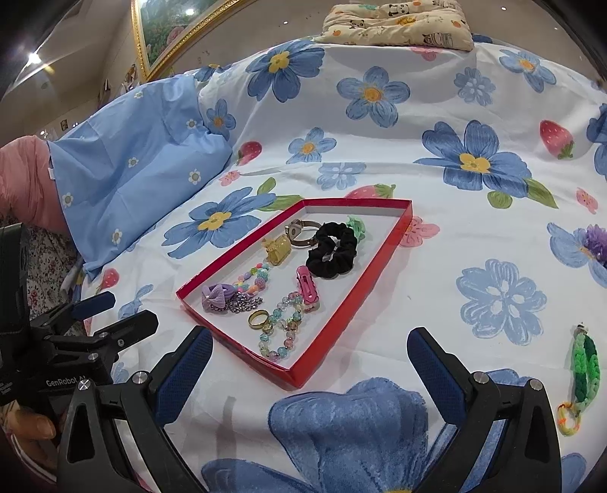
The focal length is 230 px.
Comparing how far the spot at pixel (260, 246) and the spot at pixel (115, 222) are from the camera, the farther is the spot at pixel (115, 222).
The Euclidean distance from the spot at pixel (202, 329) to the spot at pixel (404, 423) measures twelve centimetres.
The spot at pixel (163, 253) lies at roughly forty-two centimetres from the camera.
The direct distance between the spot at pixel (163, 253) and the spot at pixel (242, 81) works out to sixty centimetres.
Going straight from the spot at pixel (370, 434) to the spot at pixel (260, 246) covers thirty-one centimetres.
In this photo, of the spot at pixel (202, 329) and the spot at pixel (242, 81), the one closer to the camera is the spot at pixel (202, 329).
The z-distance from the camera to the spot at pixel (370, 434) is eleven centimetres.
